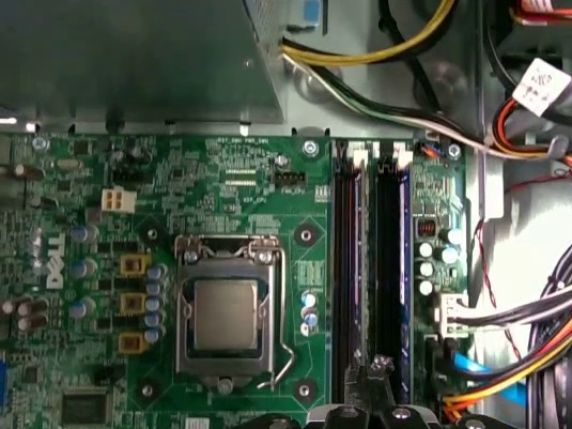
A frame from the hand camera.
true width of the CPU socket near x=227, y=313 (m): 0.047
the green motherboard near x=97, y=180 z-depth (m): 0.208
